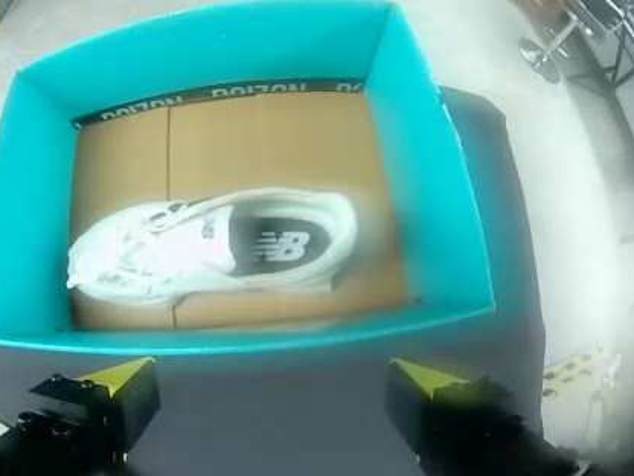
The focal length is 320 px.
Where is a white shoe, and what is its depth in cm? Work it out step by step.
Pixel: (153, 255)
Endpoints: (205, 200), (216, 291)
Apparent span = √((216 − 205)² + (291 − 200)²) = 92 px
Physical span ≈ 7.1 cm
Distance from the camera = focal length × physical span ÷ apparent span = 320 × 7.1 ÷ 92 = 24.7 cm
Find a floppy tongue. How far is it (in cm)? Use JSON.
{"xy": [200, 240], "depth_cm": 23.5}
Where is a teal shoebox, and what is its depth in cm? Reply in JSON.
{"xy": [355, 45], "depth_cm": 28.3}
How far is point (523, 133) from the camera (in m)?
1.184
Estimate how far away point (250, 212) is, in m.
0.278
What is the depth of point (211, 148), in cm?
35.7
